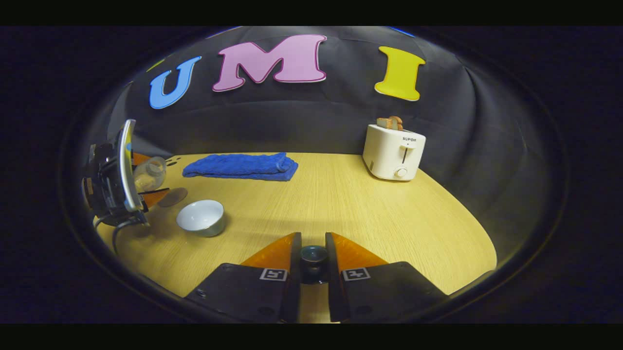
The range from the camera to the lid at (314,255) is 106 mm.
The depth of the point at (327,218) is 233 mm.
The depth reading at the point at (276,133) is 475 mm.
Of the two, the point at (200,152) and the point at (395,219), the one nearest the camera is the point at (395,219).
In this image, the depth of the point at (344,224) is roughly 220 mm.
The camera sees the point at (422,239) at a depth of 174 mm.
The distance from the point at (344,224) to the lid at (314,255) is 125 mm.
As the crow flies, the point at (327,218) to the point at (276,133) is 390 mm.
